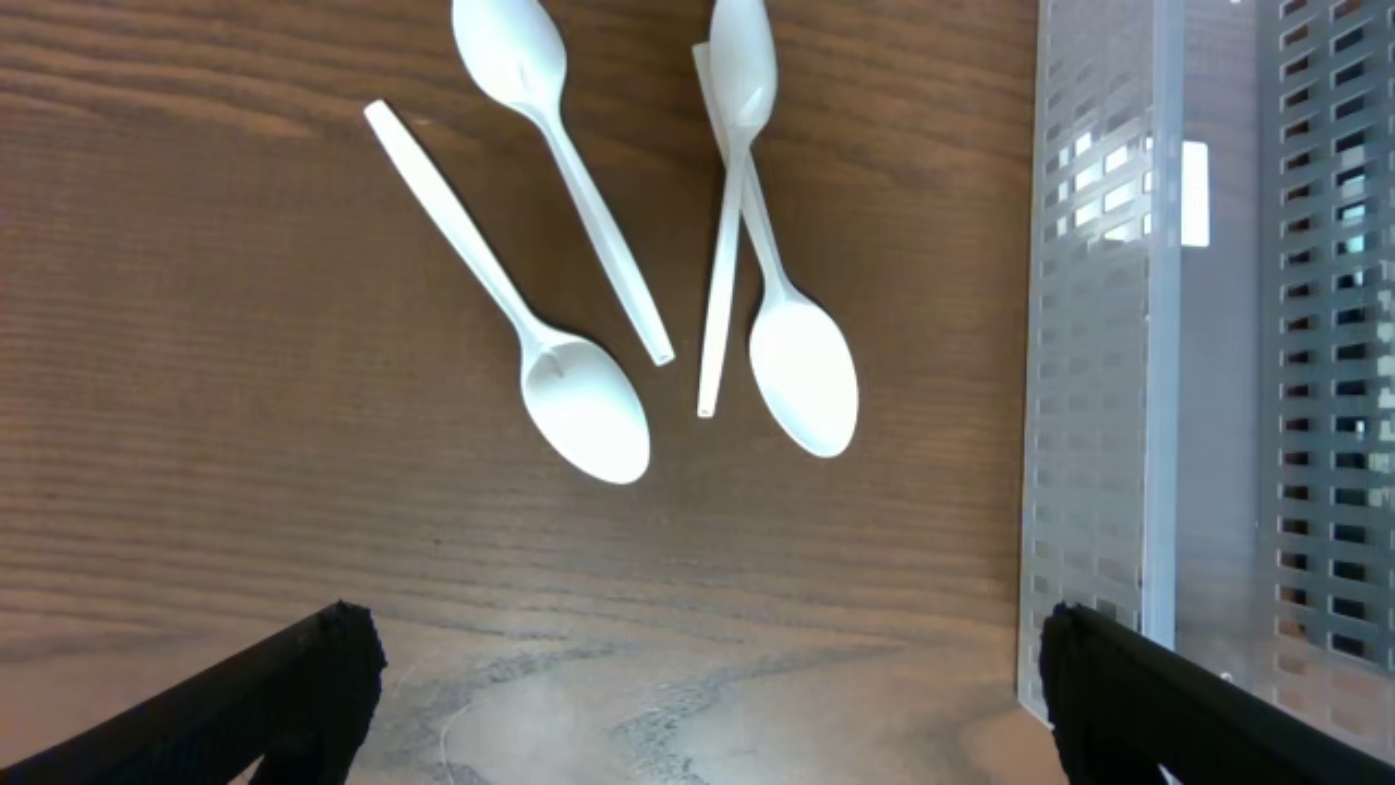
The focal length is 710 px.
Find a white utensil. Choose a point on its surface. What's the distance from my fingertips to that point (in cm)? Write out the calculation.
Where the fingertips would meet: at (695, 644), depth ≈ 9.5 cm
White utensil: at (578, 391), depth ≈ 25.6 cm
Forward = object depth - fingertip depth = 25.6 - 9.5 = 16.1 cm
Right of the fingertips ≈ -4.4 cm
Down from the fingertips ≈ -3.5 cm
Straight-line distance = √(forward² + right² + down²) = √(16.1² + (-4.4)² + (-3.5)²) = 17.1 cm
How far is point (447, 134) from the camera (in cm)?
26.4
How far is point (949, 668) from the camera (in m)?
0.276
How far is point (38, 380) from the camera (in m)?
0.244
